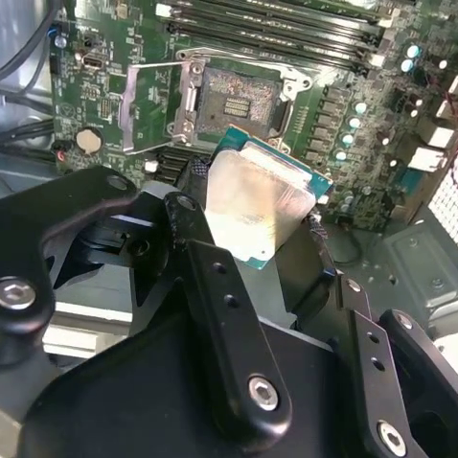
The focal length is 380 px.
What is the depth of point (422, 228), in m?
0.295
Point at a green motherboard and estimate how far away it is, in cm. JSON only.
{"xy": [335, 81], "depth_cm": 28.2}
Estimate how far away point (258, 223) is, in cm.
15.0
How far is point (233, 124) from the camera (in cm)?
30.0
